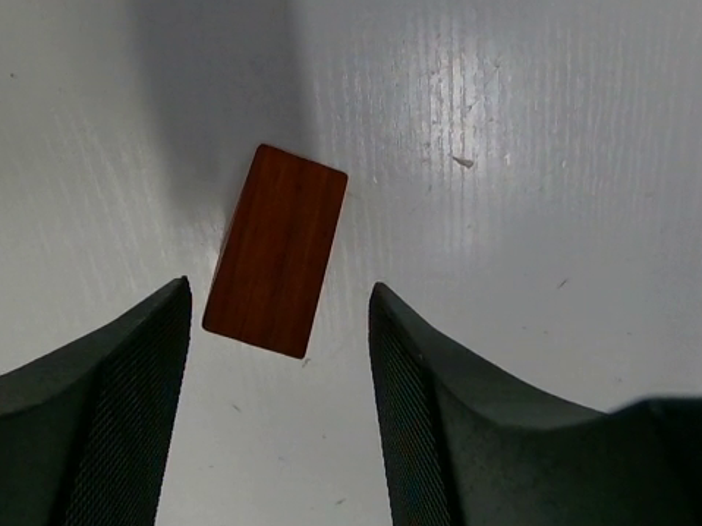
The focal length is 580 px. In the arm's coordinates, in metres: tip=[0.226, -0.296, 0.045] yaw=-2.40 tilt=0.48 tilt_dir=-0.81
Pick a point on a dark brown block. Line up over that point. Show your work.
Dark brown block: pixel (277, 248)
Spot straight below the gripper: (280, 266)
Offset right in the image ≈ -0.001 m
Offset up in the image ≈ 0.004 m
Image right, in the arm's axes = (cos(yaw), sin(yaw)) = (cos(-2.40), sin(-2.40)) = (-0.737, -0.675)
Image up, in the arm's axes = (-sin(yaw), cos(yaw)) = (0.675, -0.737)
Move = offset right × image right + offset up × image up = -0.001 × (-0.737, -0.675) + 0.004 × (0.675, -0.737) = (0.003, -0.002) m
Target = tip + move = (0.226, -0.296) + (0.003, -0.002) = (0.229, -0.298) m
Length of the move = √(0.003² + (-0.002)²) = 0.004 m
Lined up before moving (within 0.02 m)? 0.004 < 0.02, so yes
